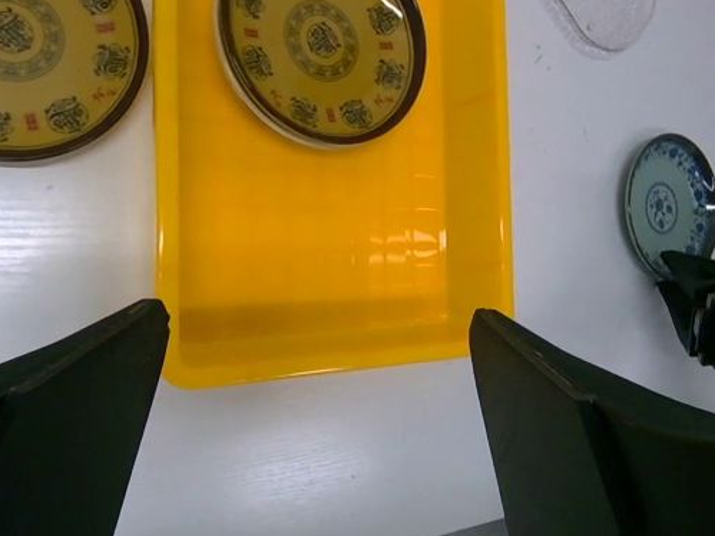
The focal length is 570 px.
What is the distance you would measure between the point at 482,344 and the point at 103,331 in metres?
0.09

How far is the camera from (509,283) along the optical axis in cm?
41.2

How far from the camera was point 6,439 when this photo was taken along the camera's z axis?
0.08m

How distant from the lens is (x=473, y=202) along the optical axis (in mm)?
429

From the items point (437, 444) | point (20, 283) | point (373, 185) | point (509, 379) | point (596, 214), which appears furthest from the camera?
point (596, 214)

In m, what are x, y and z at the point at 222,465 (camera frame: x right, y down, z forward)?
(-0.088, 0.128, 0.367)

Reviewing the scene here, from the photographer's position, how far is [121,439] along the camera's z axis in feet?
0.40

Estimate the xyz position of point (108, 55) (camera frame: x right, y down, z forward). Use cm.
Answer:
(-14.9, -12.8, 32.7)

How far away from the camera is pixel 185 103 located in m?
0.35

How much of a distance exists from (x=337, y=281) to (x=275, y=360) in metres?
0.10

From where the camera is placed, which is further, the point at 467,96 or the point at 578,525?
the point at 467,96

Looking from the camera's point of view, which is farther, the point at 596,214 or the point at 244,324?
the point at 596,214

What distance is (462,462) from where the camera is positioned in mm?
462

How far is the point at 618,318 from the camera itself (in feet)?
1.83

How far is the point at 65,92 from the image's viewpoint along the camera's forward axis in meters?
0.32

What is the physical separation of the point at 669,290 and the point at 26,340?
0.56 metres

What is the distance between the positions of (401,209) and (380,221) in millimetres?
21

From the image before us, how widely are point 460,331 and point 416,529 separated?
160mm

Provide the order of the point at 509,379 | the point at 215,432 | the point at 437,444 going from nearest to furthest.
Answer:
the point at 509,379, the point at 215,432, the point at 437,444

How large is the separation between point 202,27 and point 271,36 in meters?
0.04

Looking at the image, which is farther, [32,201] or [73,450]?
[32,201]

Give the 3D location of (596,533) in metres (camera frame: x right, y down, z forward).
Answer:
(0.033, 0.036, 0.079)

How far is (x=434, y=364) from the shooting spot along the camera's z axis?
44.9 centimetres
